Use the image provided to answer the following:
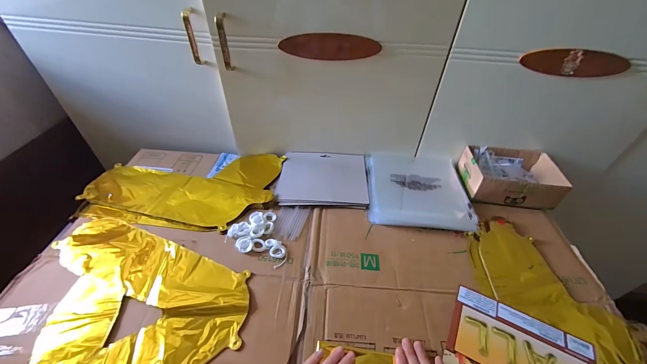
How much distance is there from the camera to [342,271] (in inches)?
19.47

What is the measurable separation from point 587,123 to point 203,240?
2.963ft

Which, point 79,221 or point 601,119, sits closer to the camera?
point 79,221

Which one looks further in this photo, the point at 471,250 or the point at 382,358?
the point at 471,250

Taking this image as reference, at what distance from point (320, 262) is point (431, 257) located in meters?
0.207

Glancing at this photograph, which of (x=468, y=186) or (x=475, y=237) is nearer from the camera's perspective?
(x=475, y=237)

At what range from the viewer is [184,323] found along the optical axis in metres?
0.416

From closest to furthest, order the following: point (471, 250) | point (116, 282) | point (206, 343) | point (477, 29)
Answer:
1. point (206, 343)
2. point (116, 282)
3. point (471, 250)
4. point (477, 29)

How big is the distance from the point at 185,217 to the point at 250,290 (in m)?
0.222

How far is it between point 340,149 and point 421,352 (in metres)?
0.521

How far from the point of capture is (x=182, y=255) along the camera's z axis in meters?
0.502

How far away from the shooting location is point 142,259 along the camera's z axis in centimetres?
49.0

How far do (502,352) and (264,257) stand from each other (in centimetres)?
39.9

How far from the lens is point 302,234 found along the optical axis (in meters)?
0.553

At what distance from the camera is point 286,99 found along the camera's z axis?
70.9 cm

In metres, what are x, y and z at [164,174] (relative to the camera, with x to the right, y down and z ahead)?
(-0.381, -0.017, 0.667)

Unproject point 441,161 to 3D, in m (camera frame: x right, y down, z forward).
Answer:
(0.303, -0.053, 0.715)

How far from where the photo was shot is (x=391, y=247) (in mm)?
532

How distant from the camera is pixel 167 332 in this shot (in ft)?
1.336

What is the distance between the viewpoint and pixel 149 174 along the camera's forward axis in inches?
26.22

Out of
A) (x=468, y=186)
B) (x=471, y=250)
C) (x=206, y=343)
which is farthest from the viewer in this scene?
(x=468, y=186)

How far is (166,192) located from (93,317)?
10.47 inches

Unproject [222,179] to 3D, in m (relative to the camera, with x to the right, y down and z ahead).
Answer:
(-0.243, -0.005, 0.668)
